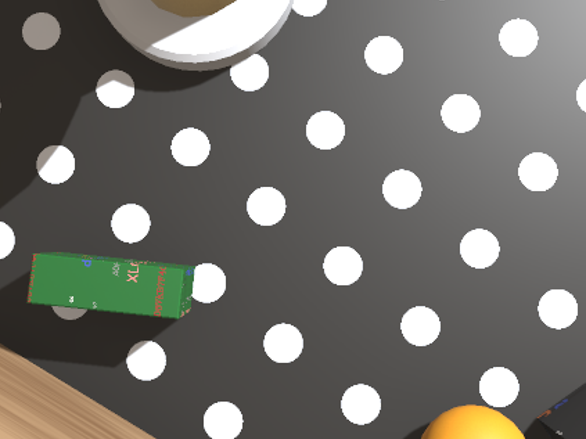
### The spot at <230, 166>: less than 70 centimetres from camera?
Yes

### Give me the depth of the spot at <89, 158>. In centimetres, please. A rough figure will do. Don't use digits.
Fifty-seven centimetres

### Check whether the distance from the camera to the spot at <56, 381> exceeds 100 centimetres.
No

